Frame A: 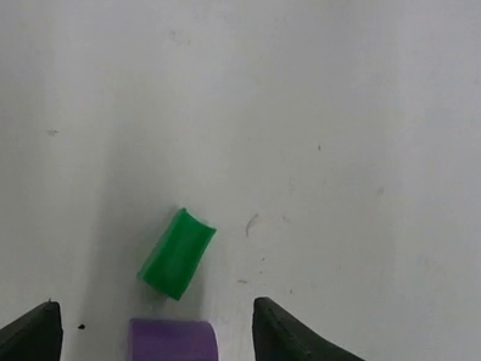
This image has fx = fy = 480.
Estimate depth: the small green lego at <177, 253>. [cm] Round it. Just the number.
18

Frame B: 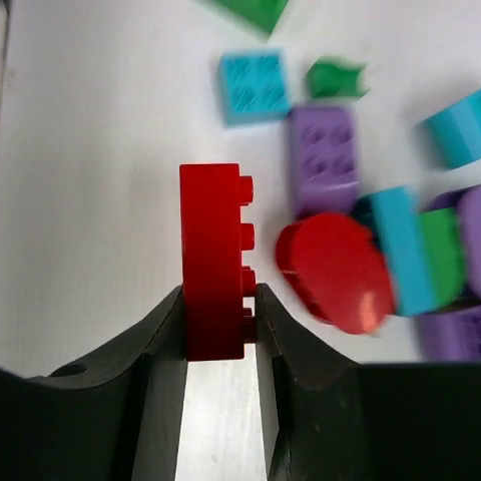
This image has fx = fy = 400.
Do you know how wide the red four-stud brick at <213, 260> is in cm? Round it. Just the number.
2

